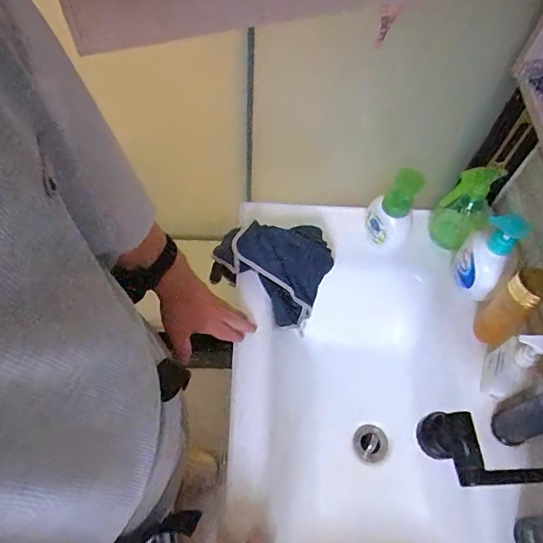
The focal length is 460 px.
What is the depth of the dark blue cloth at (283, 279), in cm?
80.6
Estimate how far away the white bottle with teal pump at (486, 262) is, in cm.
71.0
